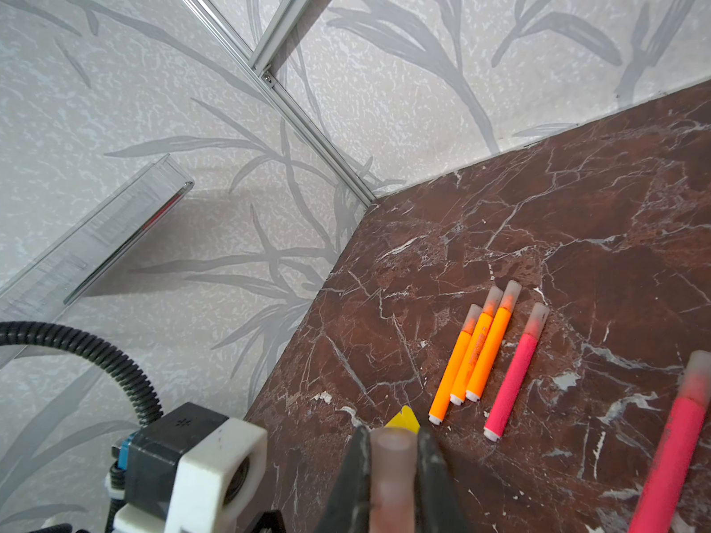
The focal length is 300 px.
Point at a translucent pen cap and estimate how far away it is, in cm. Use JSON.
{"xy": [703, 367], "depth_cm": 20.3}
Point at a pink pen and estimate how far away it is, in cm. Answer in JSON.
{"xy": [661, 493], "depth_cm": 18.4}
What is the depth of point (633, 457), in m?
0.210
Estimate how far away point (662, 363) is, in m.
0.229
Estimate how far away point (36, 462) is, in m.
0.461
